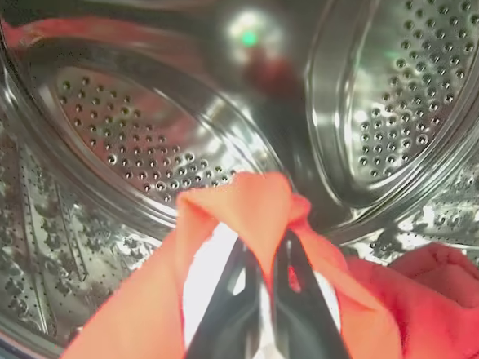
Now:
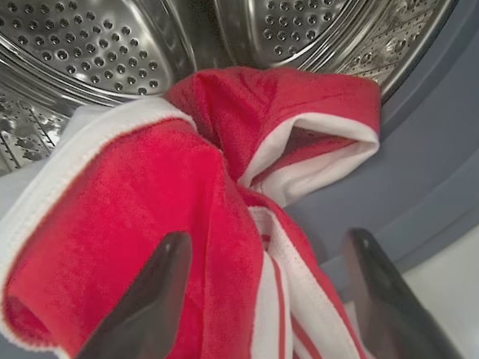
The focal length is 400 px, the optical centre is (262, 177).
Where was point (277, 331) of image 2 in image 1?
out of view
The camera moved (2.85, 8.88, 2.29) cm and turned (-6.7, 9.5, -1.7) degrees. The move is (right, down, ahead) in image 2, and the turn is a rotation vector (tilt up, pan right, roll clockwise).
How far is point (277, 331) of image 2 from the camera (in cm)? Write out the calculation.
In image 1: out of view, so can't triangulate
Estimated depth: about 11.1 cm
